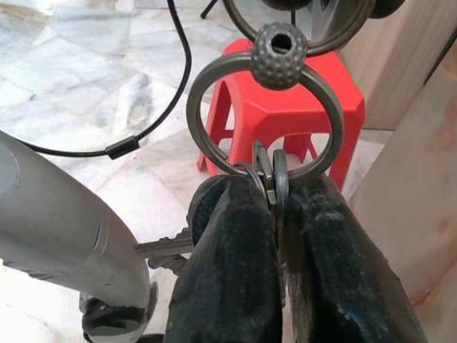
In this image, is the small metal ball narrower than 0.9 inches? yep
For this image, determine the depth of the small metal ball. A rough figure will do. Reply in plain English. Depth: 3 inches.
